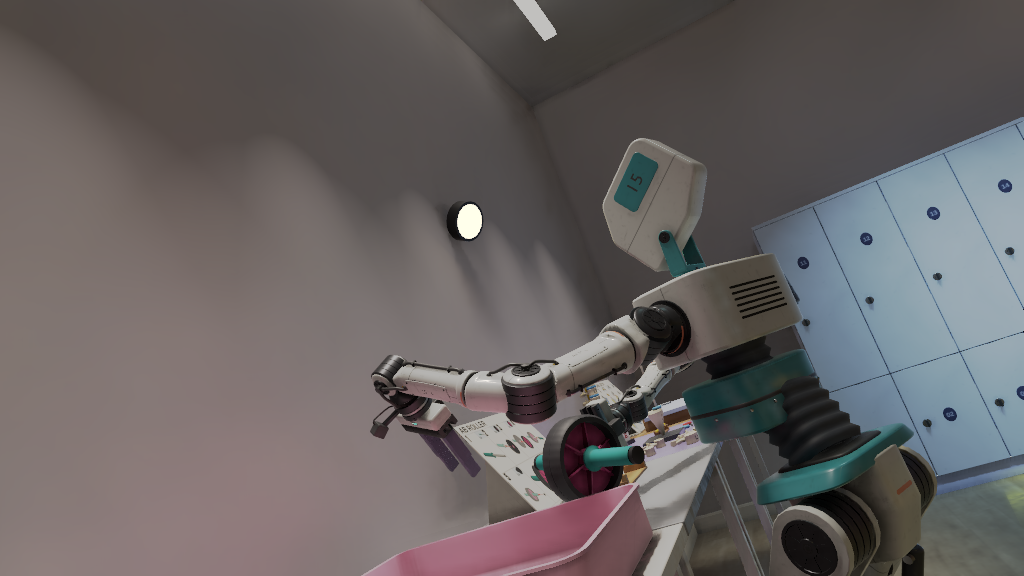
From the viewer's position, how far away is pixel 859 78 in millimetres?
3801

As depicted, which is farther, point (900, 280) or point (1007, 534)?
point (900, 280)

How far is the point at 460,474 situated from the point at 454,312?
552 millimetres

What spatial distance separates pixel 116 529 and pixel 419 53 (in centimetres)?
233.1

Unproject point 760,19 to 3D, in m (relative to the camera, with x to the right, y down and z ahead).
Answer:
(1.564, -1.690, 4.027)

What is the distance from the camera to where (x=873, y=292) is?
10.800 ft

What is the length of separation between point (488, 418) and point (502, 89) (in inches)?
105.79

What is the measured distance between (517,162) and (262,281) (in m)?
2.430

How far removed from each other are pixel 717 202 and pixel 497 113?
1525 millimetres

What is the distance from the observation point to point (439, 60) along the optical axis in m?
2.982

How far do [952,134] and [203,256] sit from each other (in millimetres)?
3986

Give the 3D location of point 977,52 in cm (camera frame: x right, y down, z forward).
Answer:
(261.2, -132.1, 359.0)

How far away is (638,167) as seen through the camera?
57.47 inches

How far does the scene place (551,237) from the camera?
3599 millimetres

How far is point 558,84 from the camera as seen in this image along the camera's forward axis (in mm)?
4370

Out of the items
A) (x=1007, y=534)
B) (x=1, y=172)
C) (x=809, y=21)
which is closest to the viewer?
(x=1, y=172)

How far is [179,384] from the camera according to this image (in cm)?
102.4

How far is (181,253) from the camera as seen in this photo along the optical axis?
1.133 m

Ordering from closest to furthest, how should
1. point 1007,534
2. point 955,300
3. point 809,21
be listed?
point 1007,534 < point 955,300 < point 809,21

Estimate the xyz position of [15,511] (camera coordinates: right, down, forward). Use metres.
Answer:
(-0.585, 0.263, 0.753)

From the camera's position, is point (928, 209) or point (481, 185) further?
point (928, 209)

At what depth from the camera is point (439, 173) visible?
7.937 ft
